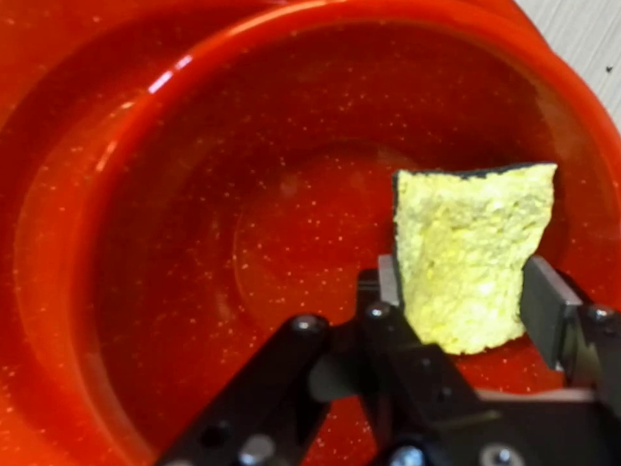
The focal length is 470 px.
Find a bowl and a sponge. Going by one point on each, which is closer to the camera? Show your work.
Bowl: at (292, 220), depth: about 18.1 cm
Sponge: at (473, 245), depth: about 15.6 cm
Compare the depths: 15.6 < 18.1
Answer: sponge
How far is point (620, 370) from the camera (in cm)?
9.7
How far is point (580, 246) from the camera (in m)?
0.170
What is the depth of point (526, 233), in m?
0.158
